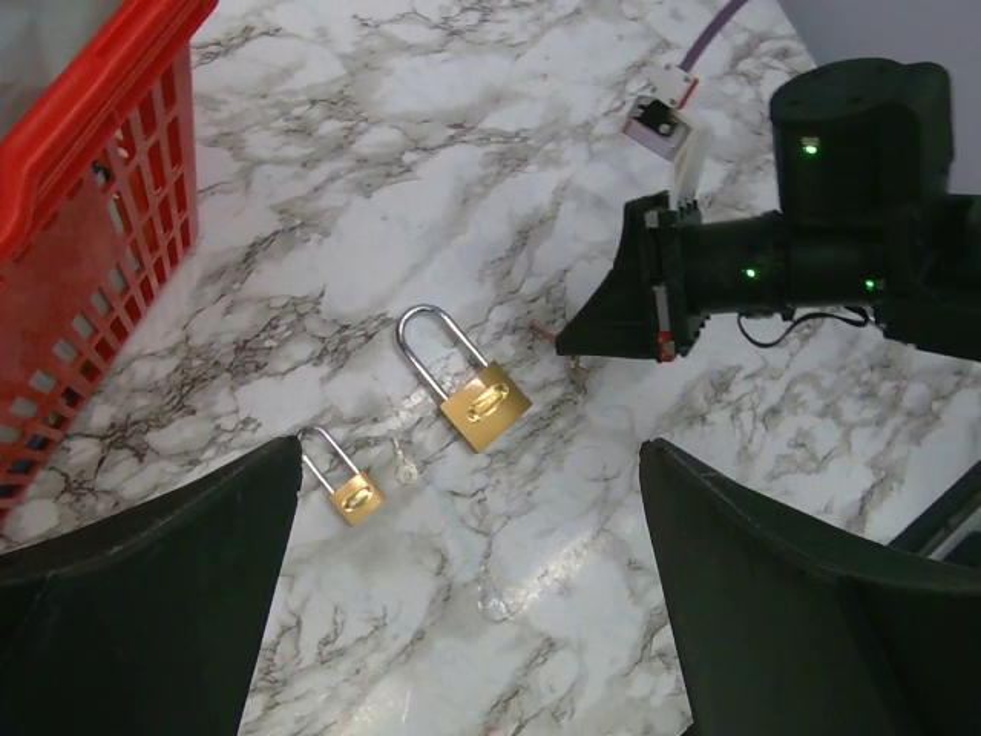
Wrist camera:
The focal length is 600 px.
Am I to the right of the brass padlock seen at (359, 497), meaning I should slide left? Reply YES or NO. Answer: YES
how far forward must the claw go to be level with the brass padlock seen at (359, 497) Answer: Roughly 11.6 centimetres
